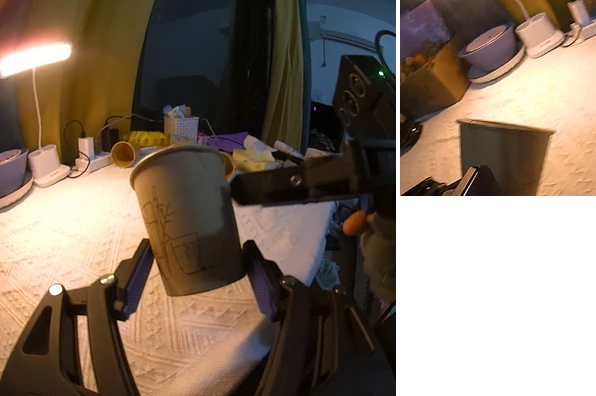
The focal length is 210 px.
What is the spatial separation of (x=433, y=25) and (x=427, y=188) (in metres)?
0.527

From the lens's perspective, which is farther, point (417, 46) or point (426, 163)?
point (417, 46)

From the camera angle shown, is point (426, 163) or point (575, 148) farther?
point (426, 163)

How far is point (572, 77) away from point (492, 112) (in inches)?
6.74

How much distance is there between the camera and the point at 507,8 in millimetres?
553

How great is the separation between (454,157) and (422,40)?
38.1 centimetres

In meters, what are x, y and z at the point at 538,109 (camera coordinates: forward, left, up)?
(0.355, -0.068, -0.019)

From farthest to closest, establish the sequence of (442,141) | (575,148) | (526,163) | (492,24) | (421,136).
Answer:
(492,24) → (421,136) → (442,141) → (575,148) → (526,163)

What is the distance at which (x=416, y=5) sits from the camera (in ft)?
2.021

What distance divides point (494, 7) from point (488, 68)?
6.84 inches

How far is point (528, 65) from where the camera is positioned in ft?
1.669

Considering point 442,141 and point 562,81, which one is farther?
point 442,141

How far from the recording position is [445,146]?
1.419 ft

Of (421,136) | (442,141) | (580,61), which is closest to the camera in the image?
(580,61)

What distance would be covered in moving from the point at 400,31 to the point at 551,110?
1.747ft

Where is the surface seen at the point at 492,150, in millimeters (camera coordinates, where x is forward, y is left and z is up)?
(124, 4, -31)

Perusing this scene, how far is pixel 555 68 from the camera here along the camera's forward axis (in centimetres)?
42.7

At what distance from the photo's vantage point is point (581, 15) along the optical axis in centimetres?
44.9

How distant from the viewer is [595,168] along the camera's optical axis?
20.9 cm

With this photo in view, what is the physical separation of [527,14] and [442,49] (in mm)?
243

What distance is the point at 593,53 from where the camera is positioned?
15.37 inches

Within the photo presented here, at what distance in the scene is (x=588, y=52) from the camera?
1.321 feet

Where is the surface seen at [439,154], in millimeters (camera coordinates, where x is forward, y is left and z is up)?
(425, 126, -113)
